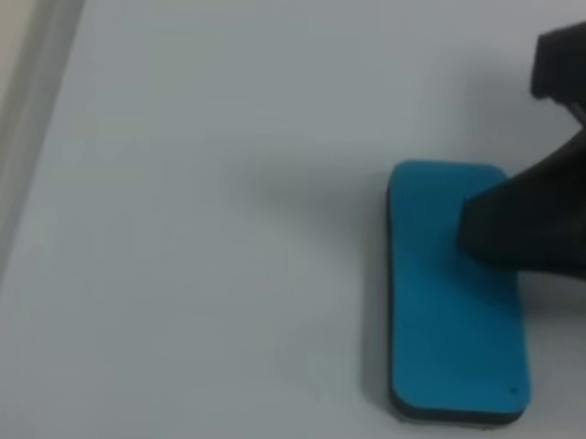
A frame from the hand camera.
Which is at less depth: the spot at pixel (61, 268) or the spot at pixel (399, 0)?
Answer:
The spot at pixel (61, 268).
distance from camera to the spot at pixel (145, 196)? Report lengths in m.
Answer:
0.399 m.
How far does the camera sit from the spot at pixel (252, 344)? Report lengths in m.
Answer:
0.364 m.
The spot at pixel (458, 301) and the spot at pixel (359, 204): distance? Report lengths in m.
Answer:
0.062 m.
